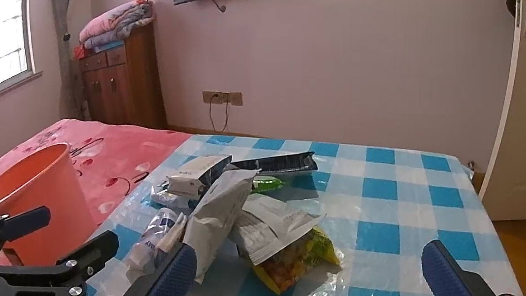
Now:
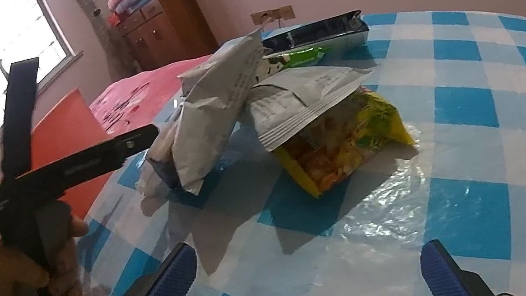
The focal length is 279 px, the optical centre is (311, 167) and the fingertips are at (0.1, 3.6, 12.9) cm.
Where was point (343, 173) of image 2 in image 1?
[294, 280]
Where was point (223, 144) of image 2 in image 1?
[217, 251]
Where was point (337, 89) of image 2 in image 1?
[297, 228]
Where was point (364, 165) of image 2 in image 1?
[306, 275]
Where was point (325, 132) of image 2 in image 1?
[284, 253]
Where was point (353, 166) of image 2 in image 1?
[299, 275]
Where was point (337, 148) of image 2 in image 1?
[292, 264]
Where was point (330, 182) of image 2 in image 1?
[287, 285]
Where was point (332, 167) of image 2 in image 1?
[288, 276]
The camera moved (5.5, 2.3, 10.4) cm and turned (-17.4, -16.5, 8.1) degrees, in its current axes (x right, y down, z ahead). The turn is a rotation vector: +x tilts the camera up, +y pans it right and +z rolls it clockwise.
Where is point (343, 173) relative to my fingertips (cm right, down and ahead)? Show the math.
Same point in image 1: (294, 280)
Lens distortion: small
With the camera's turn undone = (294, 280) rotated by (17.4, 16.5, -8.1) degrees = (384, 187)
Disparity in x = 384 - 343 = 41 px
Pixels from centre = 384 - 311 = 73 px
Depth = (focal length × move right - pixels from centre × move ahead) / disparity = (279 × 5.5 - 73 × 10.4) / 41 = (1534.5 - 759.2) / 41 = 775.3 / 41 = 18.9 cm
Right of the camera = (x - centre x) × depth / focal length = (343 - 311) × 18.9 / 279 = 2.2 cm
Down from the camera = (y - centre y) × depth / focal length = (173 - 167) × 18.9 / 279 = 0.4 cm
From the fingertips = (right, down, depth) - fingertips = (2.2, 0.4, 18.9) - (0.1, 3.6, 12.9) = (2.1, -3.2, 6.0) cm
Between the fingers? no
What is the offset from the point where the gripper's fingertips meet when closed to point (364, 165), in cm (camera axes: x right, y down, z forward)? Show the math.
Same point in image 1: (306, 275)
Lens distortion: small
With the camera's turn undone = (306, 275) rotated by (17.4, 16.5, -8.1) degrees = (395, 182)
Disparity in x = 395 - 364 = 31 px
Pixels from centre = 395 - 311 = 84 px
Depth = (focal length × move right - pixels from centre × move ahead) / disparity = (279 × 5.5 - 84 × 10.4) / 31 = (1534.5 - 873.6) / 31 = 660.9 / 31 = 21.3 cm
Right of the camera = (x - centre x) × depth / focal length = (364 - 311) × 21.3 / 279 = 4.0 cm
Down from the camera = (y - centre y) × depth / focal length = (165 - 167) × 21.3 / 279 = -0.2 cm
From the fingertips = (right, down, depth) - fingertips = (4.0, -0.2, 21.3) - (0.1, 3.6, 12.9) = (3.9, -3.8, 8.4) cm
Between the fingers? no
